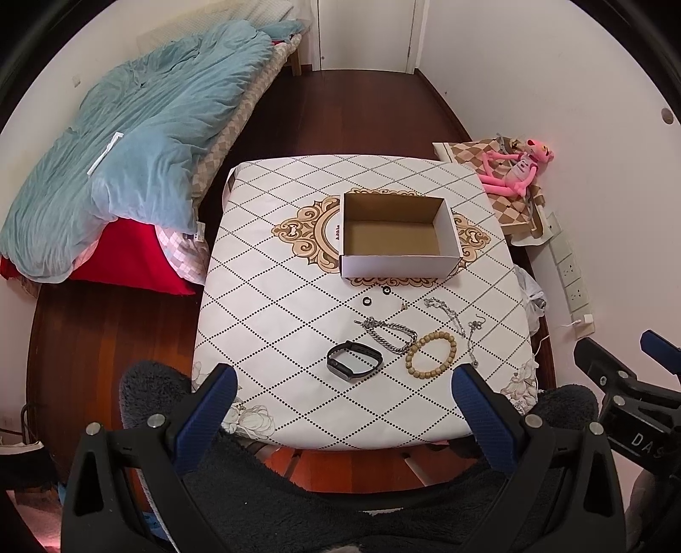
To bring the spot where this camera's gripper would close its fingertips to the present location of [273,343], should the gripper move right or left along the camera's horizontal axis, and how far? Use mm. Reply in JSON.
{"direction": "left", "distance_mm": 103}

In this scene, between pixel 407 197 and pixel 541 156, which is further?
pixel 541 156

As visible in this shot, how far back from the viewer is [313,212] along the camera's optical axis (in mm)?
472

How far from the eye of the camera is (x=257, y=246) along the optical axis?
0.441m

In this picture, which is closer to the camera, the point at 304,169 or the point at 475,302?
the point at 475,302

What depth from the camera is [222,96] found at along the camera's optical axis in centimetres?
55.9

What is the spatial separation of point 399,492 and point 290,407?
0.781 ft

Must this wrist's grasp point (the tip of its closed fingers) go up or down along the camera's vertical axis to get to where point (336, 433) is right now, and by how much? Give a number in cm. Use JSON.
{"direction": "down", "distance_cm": 16.4}

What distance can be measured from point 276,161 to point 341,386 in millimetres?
492

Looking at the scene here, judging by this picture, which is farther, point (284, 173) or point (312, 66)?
point (312, 66)

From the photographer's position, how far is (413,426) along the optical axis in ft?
1.064

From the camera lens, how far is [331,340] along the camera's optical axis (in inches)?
14.82

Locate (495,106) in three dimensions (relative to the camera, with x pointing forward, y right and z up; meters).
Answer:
(0.862, 0.735, 0.880)

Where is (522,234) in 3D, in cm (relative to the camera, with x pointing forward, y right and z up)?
(75.2, 63.8, 19.5)

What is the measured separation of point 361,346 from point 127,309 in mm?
1092

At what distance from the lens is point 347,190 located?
49.6 cm

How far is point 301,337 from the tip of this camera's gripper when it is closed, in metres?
0.257

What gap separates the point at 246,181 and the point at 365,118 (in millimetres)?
1225

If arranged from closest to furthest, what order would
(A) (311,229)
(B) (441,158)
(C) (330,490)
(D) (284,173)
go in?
1. (A) (311,229)
2. (D) (284,173)
3. (C) (330,490)
4. (B) (441,158)

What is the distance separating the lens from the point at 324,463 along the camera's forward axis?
0.655 meters

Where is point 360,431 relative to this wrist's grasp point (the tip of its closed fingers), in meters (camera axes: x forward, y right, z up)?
(0.192, 0.025, -0.161)

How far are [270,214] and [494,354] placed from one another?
1.544 feet

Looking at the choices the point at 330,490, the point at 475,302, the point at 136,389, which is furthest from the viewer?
the point at 330,490

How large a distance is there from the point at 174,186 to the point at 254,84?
71.2 centimetres

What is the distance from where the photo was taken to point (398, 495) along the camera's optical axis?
31.6 cm

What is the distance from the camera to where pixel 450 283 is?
41.4 cm

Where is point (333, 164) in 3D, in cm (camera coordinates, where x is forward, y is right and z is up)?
(52.8, -2.0, 27.4)
